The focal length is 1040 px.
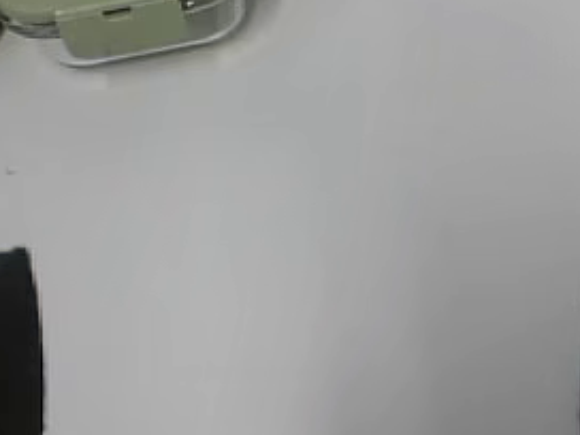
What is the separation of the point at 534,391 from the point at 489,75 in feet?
0.404

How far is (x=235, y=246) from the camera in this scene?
379 millimetres

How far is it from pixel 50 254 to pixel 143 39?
0.086 metres

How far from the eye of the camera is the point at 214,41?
425mm

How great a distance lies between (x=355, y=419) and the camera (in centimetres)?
34.3

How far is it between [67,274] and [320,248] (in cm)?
9.2

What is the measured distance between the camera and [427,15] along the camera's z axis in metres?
0.414

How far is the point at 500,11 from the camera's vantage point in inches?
16.14

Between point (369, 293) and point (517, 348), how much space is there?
52mm

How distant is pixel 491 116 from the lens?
388 millimetres

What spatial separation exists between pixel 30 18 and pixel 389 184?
14.3cm

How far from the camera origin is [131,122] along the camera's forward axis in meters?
0.411

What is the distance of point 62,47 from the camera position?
393mm

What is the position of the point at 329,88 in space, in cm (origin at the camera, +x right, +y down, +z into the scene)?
(1.5, -5.0, 40.5)

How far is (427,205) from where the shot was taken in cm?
37.5

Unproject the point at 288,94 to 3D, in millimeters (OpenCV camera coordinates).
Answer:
(0, -48, 407)

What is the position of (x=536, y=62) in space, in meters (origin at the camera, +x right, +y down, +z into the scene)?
(0.095, -0.059, 0.396)

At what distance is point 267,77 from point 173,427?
0.141 meters
